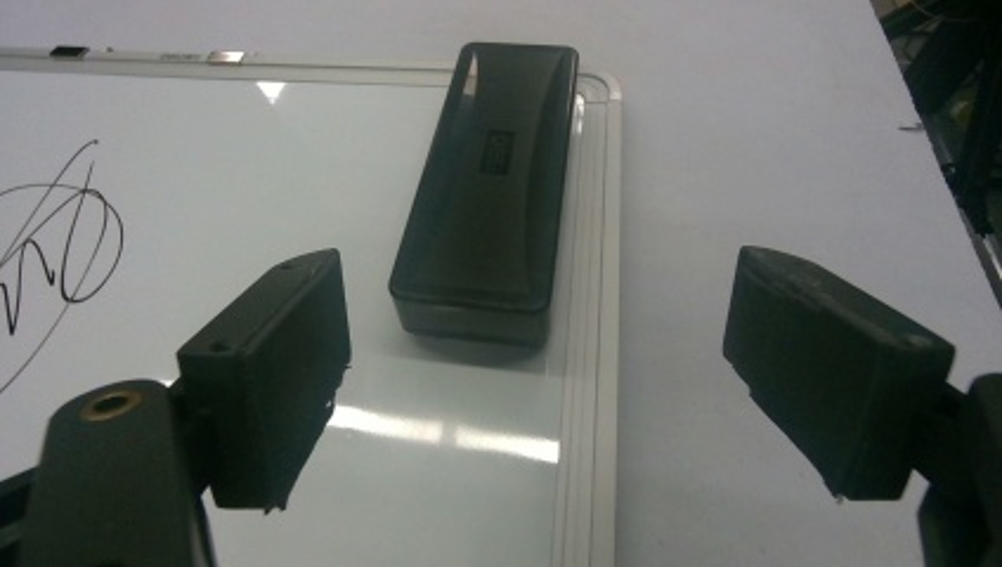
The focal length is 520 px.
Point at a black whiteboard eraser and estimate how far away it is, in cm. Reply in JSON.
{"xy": [473, 265], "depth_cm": 16.3}
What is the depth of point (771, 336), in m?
0.09
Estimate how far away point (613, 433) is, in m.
0.16
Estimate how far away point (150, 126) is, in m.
0.25
